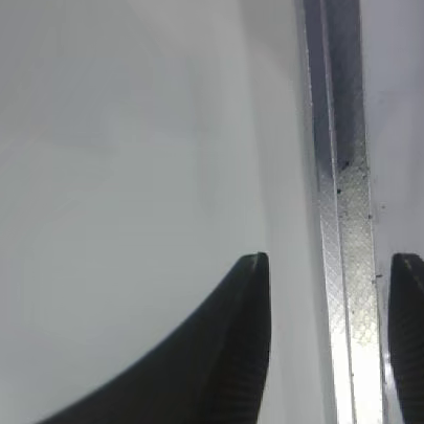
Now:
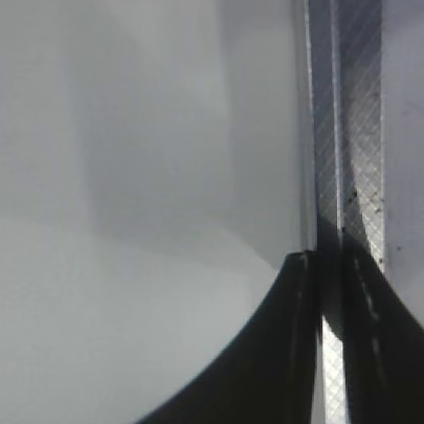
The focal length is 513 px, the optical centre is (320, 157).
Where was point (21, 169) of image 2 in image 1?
[103, 150]
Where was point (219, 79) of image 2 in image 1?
[245, 82]
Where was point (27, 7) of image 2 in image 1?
[112, 34]
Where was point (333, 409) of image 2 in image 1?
[336, 343]
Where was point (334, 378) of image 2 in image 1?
[336, 316]
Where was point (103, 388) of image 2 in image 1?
[156, 328]
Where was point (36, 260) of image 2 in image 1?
[110, 220]
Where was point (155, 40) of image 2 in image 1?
[200, 55]
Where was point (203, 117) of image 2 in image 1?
[234, 111]
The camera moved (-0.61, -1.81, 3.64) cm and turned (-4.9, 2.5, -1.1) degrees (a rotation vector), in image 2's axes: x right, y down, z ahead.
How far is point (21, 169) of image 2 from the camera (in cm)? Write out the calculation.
Match in image 1: (103, 150)
Lens distortion: small
With the camera's turn undone = (103, 150) rotated by (4.9, -2.5, 1.1) degrees = (75, 101)
Disparity in y = 101 - 169 = -68 px
Pixels from centre = 101 - 157 = -56 px
Depth = (focal length * move down - pixels from centre * move ahead) / disparity = (513 * (-1.81) - (-56) * 3.64) / (-68) = (-928.53 - (-203.84)) / (-68) = -724.69 / (-68) = 10.7 cm
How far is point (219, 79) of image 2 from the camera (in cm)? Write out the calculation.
Match in image 1: (245, 82)
Lens distortion: small
With the camera's turn undone = (245, 82) rotated by (4.9, -2.5, 1.1) degrees = (222, 34)
Disparity in y = 34 - 79 = -45 px
Pixels from centre = 34 - 157 = -123 px
Depth = (focal length * move down - pixels from centre * move ahead) / disparity = (513 * (-1.81) - (-123) * 3.64) / (-45) = (-928.53 - (-447.72)) / (-45) = -480.81 / (-45) = 10.7 cm
